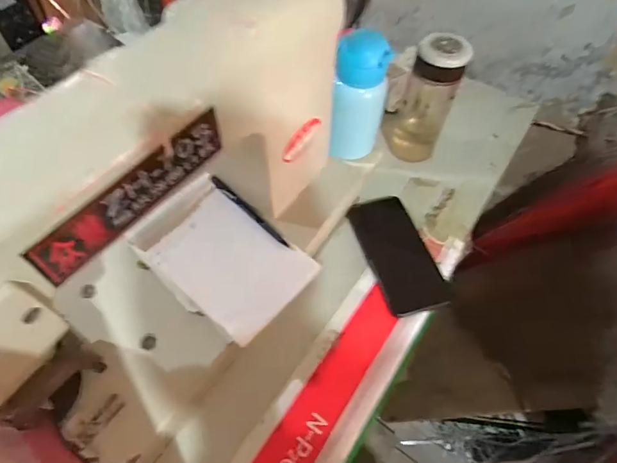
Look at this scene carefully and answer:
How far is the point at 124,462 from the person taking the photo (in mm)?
348

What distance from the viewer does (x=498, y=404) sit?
845 mm

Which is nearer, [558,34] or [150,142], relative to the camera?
[150,142]

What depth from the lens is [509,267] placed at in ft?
3.250

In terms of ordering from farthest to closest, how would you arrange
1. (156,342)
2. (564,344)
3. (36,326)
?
(564,344) > (156,342) > (36,326)

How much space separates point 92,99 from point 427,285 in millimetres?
414

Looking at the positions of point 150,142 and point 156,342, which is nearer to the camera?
point 150,142

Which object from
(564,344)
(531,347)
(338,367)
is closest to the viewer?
(338,367)

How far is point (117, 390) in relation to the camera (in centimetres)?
37.8

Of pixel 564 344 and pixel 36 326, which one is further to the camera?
pixel 564 344

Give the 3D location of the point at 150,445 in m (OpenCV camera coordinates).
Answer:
(-0.147, 0.198, 0.361)

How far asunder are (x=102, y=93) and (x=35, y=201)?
0.276 feet

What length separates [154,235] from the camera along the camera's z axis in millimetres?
466

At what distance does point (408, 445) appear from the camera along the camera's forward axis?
3.327 feet

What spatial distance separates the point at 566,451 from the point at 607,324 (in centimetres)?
22.0

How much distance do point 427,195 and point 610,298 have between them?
373mm

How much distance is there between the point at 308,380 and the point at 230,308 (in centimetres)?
11.8

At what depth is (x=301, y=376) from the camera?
0.444 meters

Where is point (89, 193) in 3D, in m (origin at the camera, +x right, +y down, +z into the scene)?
(-0.138, -0.024, 0.242)

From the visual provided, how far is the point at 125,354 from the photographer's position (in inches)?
15.58

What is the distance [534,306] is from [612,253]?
239 mm

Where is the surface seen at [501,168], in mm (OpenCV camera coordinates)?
(287, -95, 626)

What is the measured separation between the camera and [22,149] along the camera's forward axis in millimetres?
237
